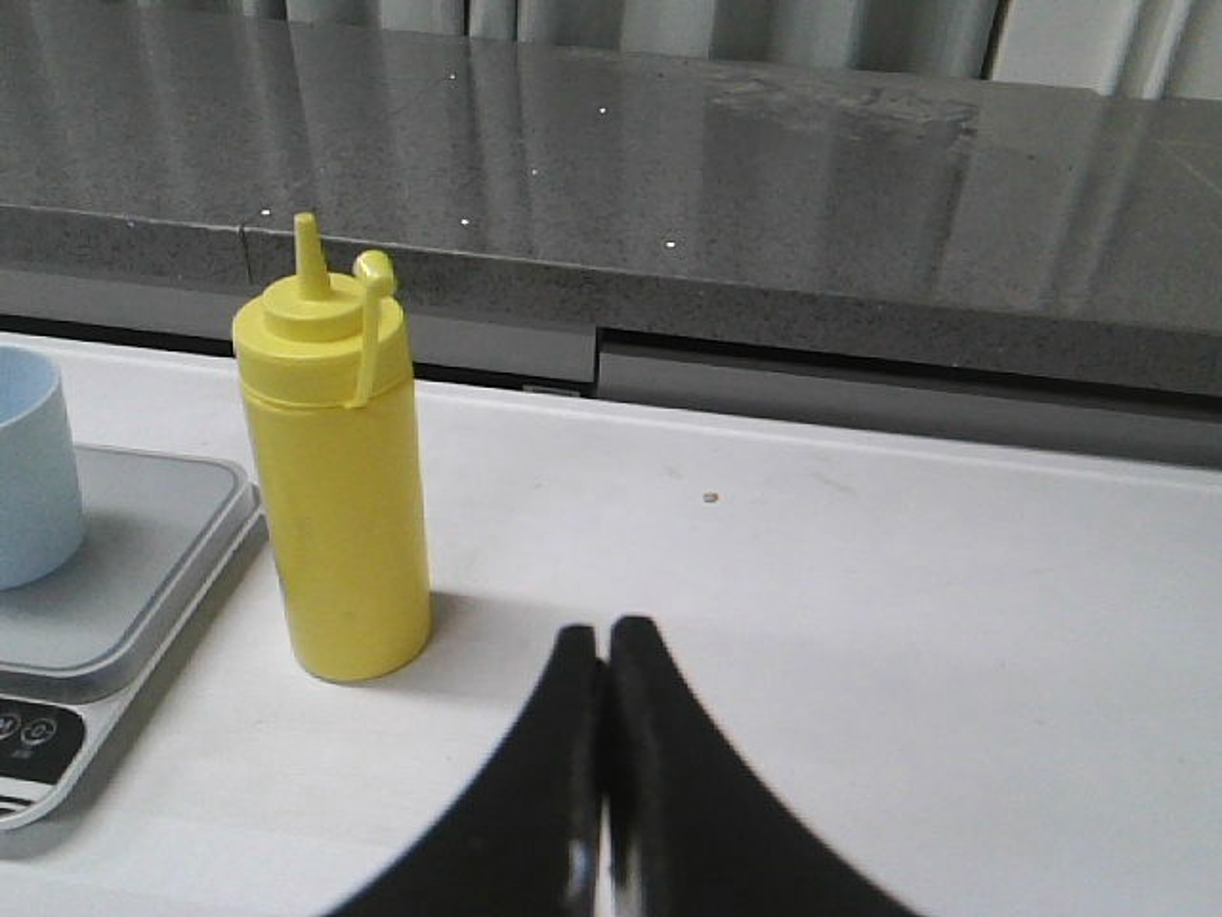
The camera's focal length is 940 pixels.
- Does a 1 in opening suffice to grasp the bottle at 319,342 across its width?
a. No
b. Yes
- a
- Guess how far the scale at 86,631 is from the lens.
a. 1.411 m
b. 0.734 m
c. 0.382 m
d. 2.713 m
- c
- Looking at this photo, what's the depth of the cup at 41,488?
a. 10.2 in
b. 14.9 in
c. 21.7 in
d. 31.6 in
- b
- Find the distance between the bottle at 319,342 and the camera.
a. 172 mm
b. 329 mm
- b
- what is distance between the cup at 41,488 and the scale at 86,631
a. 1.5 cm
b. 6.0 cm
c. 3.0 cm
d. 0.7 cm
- b
